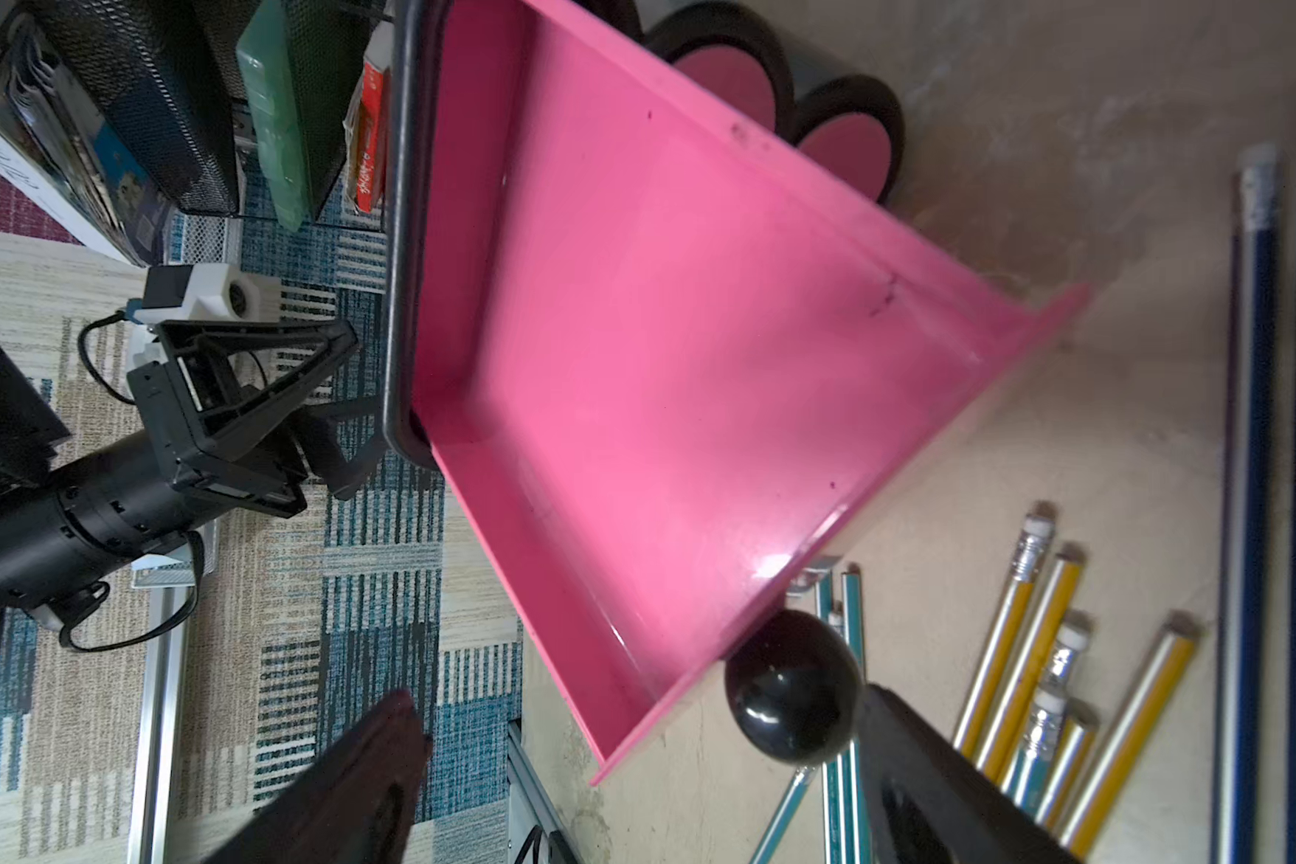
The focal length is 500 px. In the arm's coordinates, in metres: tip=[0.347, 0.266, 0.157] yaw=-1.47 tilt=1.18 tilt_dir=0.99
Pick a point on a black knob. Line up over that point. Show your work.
Black knob: at (791, 691)
Going straight down, the gripper lands at: (759, 699)
Offset right in the image ≈ 0.006 m
Offset up in the image ≈ 0.002 m
Image right, in the arm's axes = (cos(yaw), sin(yaw)) = (cos(-1.47), sin(-1.47)) = (0.101, -0.995)
Image up, in the arm's axes = (-sin(yaw), cos(yaw)) = (0.995, 0.101)
Move = offset right · image right + offset up · image up = 0.006 · (0.101, -0.995) + 0.002 · (0.995, 0.101) = (0.003, -0.006) m
Goal = tip + move = (0.347, 0.266) + (0.003, -0.006) = (0.350, 0.260) m
Distance to move = √(0.003² + (-0.006)²) = 0.007 m
Lined up to begin with (within 0.02 m)? 0.007 < 0.02, so yes
